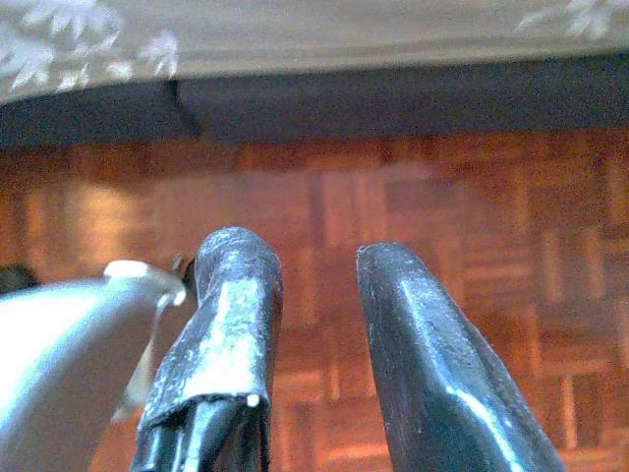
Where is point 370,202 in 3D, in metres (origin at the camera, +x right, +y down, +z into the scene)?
(0.110, -0.053, 0.705)

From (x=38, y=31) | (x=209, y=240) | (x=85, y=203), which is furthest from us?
(x=85, y=203)

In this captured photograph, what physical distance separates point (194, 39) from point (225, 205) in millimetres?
325

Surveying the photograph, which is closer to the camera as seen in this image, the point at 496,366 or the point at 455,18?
the point at 496,366

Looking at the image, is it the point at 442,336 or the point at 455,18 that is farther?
the point at 455,18

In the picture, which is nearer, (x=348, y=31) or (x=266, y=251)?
(x=266, y=251)

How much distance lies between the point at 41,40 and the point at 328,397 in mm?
649

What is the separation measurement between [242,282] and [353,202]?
64.4cm

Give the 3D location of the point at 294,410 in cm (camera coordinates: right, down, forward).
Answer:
(-2.5, 31.9, 69.7)

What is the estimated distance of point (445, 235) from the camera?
718 millimetres

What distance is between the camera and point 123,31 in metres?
0.379

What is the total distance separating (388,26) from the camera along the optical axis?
397 millimetres

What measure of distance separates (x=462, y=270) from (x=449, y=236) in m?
0.066

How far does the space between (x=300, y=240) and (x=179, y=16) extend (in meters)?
0.411

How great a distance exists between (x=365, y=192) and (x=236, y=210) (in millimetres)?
231

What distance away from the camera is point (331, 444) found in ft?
2.298

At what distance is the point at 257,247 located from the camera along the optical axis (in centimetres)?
9.4

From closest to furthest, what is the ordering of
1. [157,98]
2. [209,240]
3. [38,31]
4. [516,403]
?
[516,403], [209,240], [38,31], [157,98]

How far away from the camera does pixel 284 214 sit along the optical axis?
696 mm

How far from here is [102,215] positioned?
26.88 inches

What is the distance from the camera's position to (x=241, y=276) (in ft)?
0.233

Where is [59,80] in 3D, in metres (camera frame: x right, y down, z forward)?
(-0.270, -0.164, 0.426)

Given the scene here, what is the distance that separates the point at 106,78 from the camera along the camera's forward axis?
0.444m
